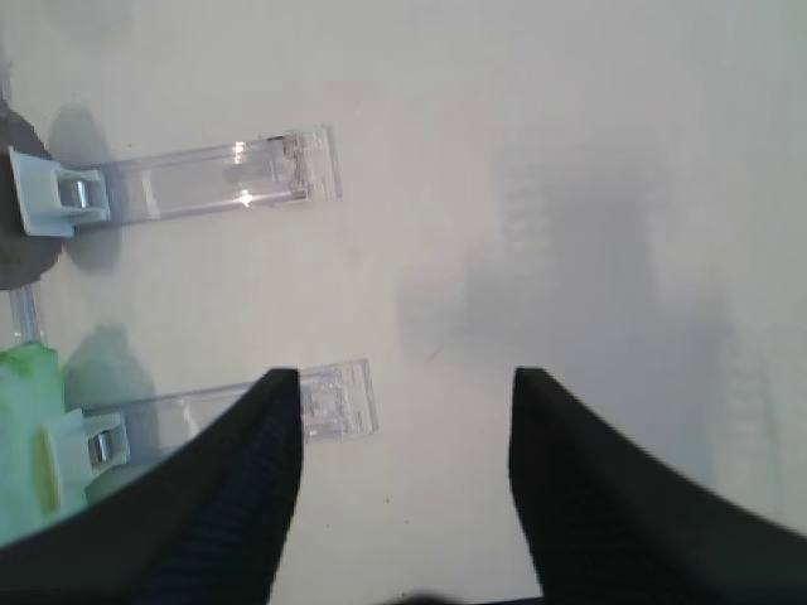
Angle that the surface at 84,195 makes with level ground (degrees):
83
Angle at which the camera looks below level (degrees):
86
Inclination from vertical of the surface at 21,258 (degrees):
2
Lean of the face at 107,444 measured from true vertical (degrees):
0
